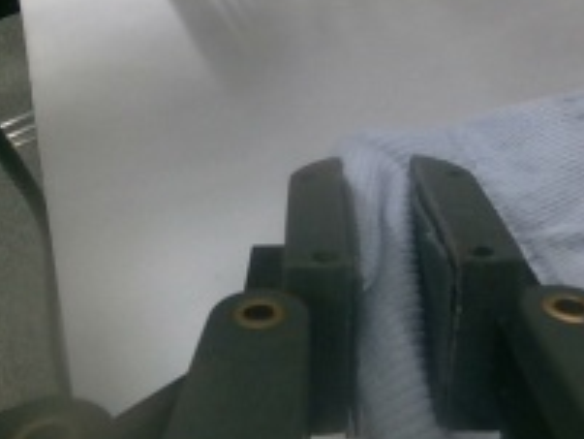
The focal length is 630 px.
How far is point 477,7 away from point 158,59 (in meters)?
0.114

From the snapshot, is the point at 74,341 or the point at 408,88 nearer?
the point at 74,341

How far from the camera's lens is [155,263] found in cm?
17.5

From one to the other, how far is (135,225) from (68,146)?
0.148 feet

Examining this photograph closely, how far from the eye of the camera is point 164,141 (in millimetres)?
201

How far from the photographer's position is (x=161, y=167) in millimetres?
195

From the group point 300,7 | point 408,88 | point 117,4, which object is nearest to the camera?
point 408,88

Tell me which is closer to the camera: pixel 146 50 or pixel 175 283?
pixel 175 283

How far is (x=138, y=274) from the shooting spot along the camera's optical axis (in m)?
0.174

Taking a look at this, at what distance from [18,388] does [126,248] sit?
2.934ft

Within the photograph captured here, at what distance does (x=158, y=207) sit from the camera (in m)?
0.186

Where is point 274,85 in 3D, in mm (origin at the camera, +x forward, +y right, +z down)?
(206, -6, -44)

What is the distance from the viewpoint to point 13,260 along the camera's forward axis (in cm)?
110.9

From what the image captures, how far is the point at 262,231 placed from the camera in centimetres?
17.4

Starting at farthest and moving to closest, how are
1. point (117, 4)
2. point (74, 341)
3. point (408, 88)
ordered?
point (117, 4)
point (408, 88)
point (74, 341)

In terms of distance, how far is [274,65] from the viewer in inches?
8.34

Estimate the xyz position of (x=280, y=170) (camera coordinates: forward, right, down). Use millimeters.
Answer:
(185, -3, -15)

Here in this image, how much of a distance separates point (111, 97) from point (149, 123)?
0.022 m

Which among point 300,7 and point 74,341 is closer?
point 74,341

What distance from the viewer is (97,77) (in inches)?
8.92

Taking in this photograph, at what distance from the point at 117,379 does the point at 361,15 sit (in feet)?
0.469

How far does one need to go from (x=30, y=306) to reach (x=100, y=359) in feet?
3.169

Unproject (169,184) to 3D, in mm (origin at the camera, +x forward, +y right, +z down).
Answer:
(190, -36, -11)
